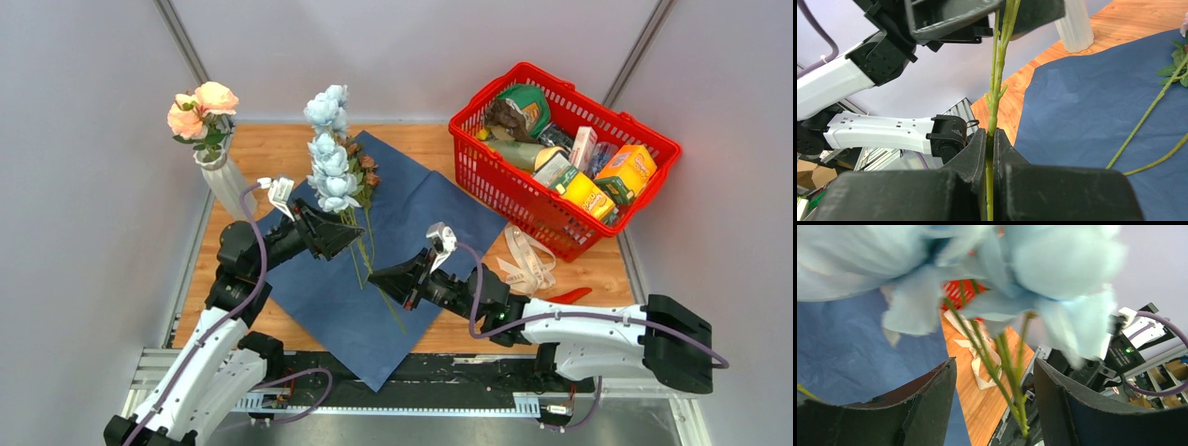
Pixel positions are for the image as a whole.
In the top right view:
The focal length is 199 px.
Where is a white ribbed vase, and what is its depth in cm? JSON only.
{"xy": [1075, 28], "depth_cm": 51.1}
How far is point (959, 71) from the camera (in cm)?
67.8
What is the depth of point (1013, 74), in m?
0.669
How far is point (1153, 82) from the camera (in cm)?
37.5
